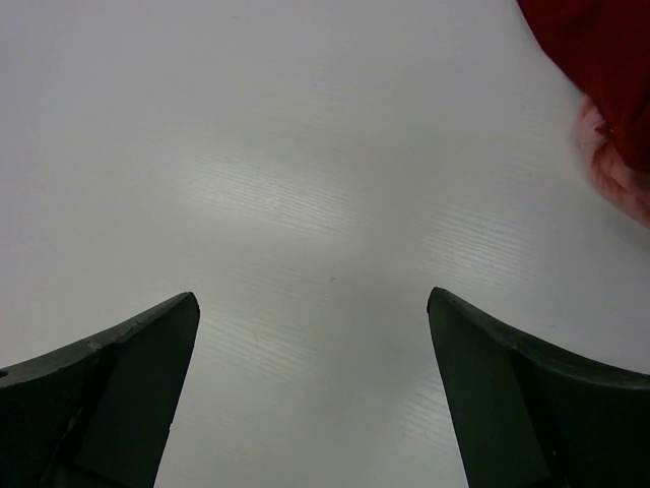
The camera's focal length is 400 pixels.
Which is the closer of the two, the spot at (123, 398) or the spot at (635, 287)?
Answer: spot at (123, 398)
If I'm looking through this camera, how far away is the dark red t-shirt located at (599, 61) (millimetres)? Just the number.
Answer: 276
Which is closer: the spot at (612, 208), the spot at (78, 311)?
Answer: spot at (612, 208)
